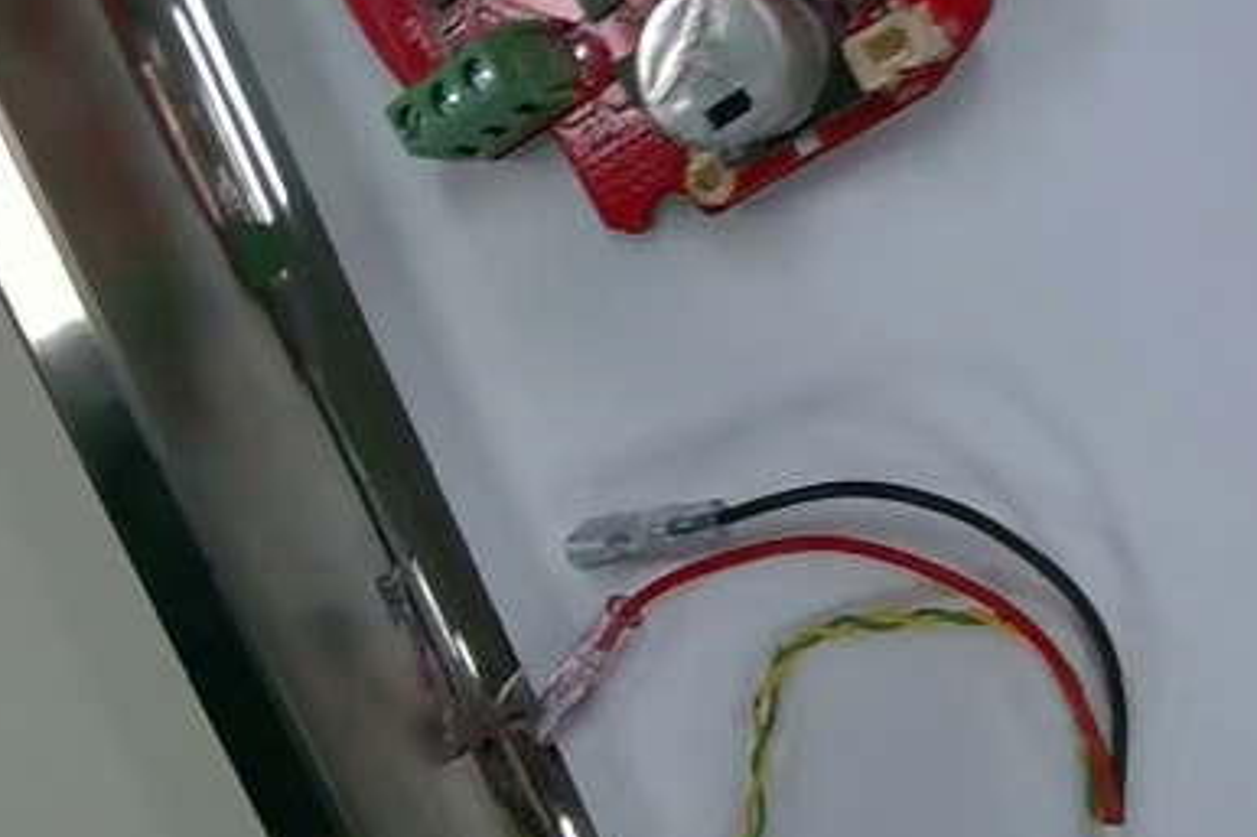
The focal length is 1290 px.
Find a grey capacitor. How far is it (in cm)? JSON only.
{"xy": [714, 60], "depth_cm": 12.5}
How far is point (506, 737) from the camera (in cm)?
17.3
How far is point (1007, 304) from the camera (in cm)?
14.8
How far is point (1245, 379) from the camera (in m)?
0.14
